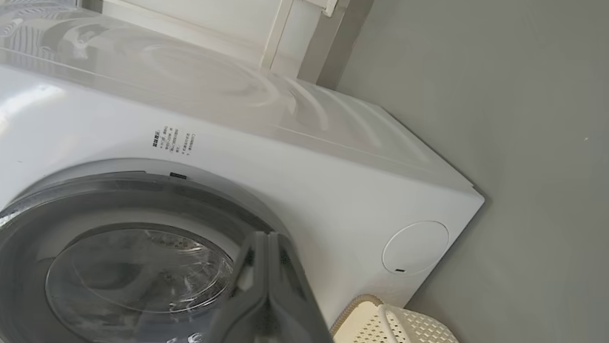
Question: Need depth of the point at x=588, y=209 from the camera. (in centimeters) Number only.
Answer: 44.0

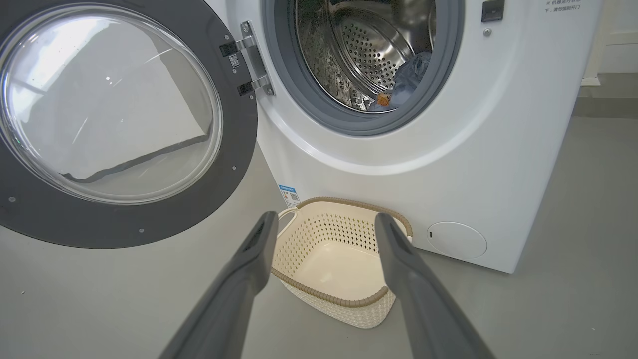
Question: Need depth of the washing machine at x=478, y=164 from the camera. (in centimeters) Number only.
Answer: 35.6

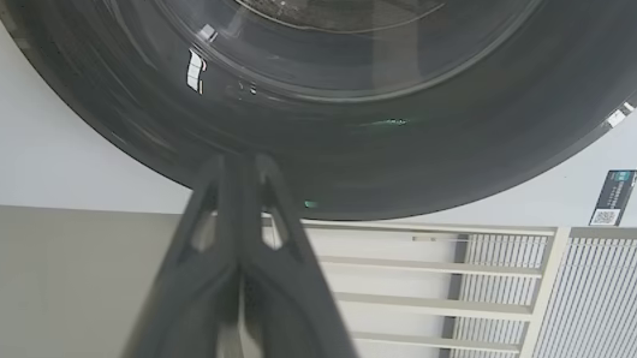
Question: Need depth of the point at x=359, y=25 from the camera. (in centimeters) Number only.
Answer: 42.8

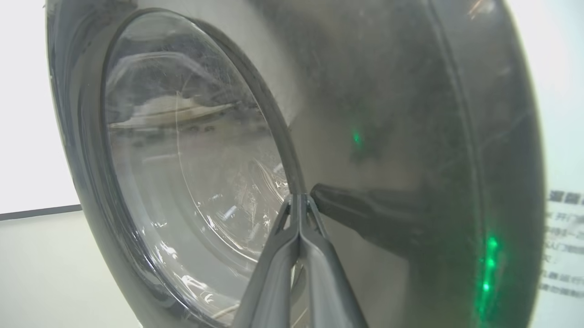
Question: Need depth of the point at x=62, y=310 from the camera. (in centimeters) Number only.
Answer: 57.6

